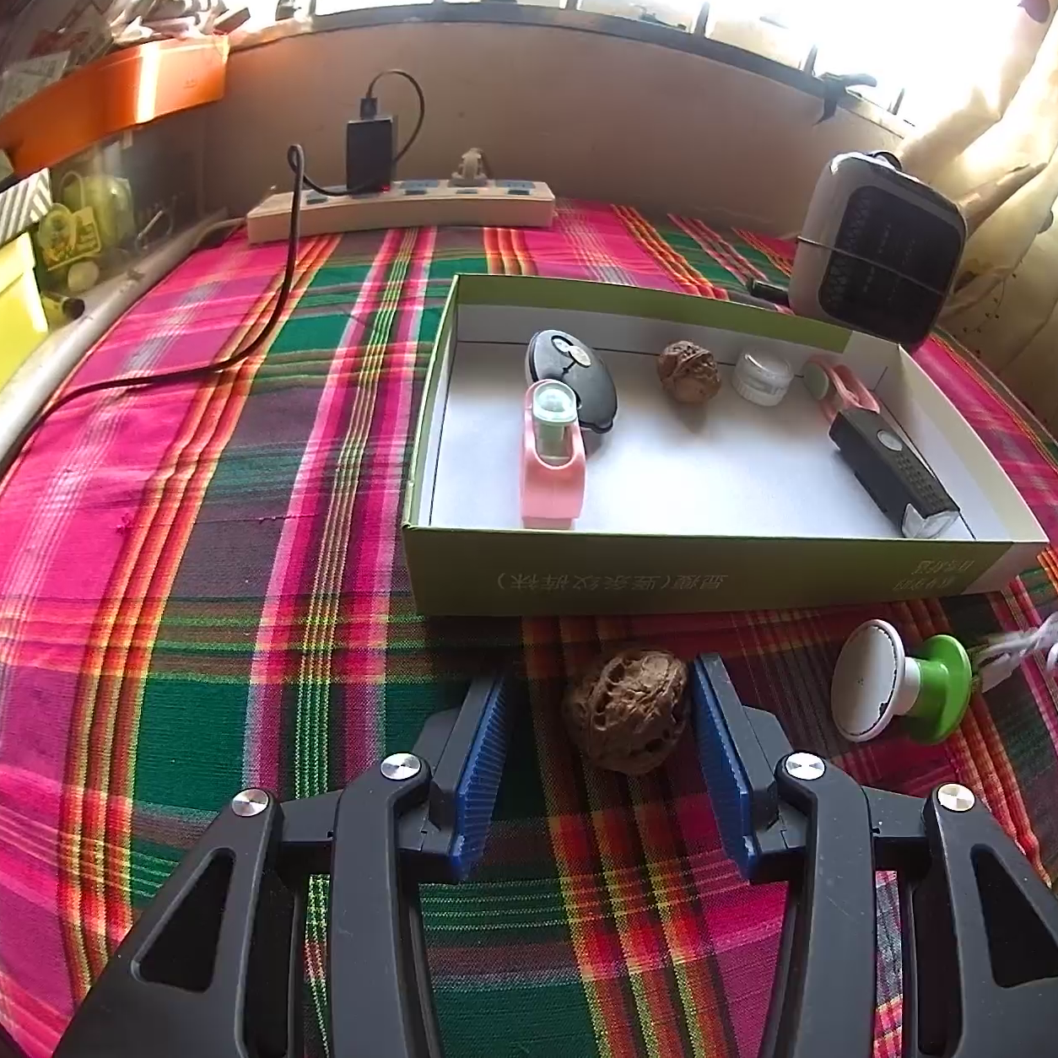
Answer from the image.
<question>Would the camera flash's light be weaker by the time it reached the jar than at the walnut?</question>
<answer>Yes</answer>
<question>After flipping this image so top swaps with bottom, is the jar on the right or left?</question>
<answer>Right</answer>
<question>If this photo were printed on thin paper and viewed from the front, which side would the jar be on, right or left?</question>
<answer>Right</answer>
